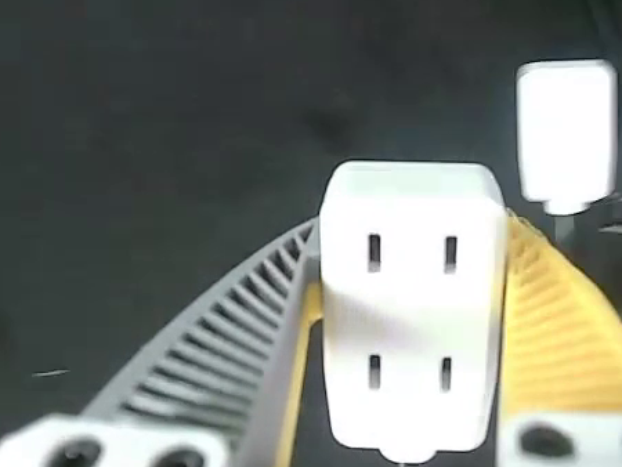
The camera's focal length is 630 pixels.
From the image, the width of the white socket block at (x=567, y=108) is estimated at 3 centimeters.
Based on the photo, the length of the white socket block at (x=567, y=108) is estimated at 6 centimeters.
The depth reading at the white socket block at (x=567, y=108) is 22 centimeters.
